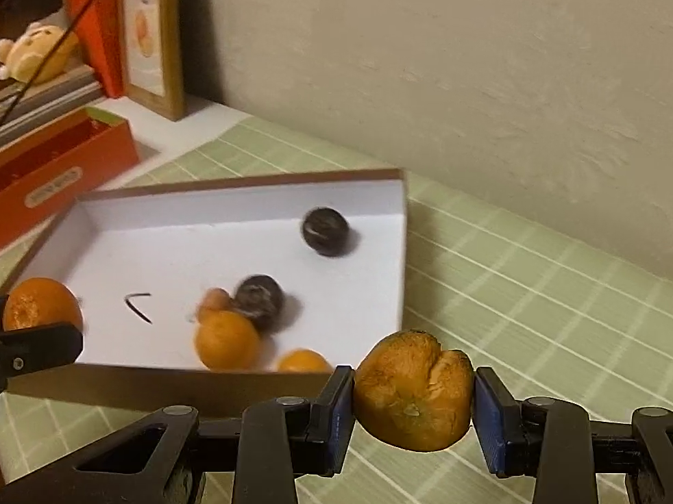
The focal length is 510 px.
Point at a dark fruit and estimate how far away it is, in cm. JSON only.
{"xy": [325, 229], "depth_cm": 39.3}
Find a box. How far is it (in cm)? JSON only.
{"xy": [25, 183], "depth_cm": 45.4}
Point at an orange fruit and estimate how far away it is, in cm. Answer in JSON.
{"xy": [36, 300], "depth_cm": 18.9}
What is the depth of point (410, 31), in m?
0.440
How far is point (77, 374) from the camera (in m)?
0.269
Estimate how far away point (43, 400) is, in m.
0.291
